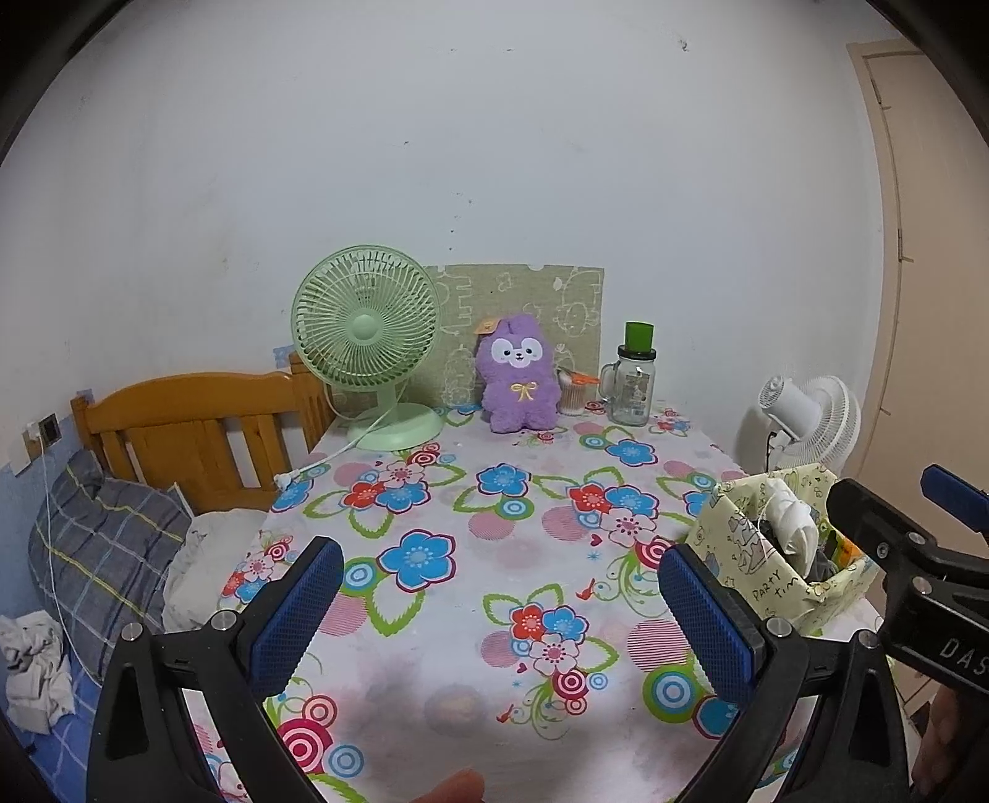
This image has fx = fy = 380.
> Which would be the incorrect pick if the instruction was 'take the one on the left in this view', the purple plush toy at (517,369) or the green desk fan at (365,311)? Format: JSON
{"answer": "the purple plush toy"}
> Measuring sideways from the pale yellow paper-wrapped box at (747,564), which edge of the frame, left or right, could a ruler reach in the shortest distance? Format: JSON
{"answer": "right"}
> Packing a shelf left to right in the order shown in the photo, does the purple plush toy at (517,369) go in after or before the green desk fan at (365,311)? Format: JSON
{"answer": "after"}
